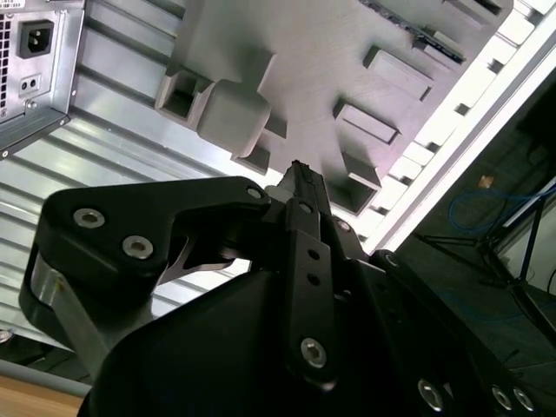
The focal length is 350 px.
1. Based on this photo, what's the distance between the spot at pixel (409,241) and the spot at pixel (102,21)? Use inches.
Approximately 50.6 inches.
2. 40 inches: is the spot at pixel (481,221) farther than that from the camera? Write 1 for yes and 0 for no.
1
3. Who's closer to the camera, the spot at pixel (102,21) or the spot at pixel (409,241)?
The spot at pixel (102,21).
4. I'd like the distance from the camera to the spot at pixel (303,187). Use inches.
Approximately 5.8 inches.
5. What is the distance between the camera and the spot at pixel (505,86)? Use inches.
Approximately 11.3 inches.
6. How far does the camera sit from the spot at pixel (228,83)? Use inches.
Approximately 6.3 inches.
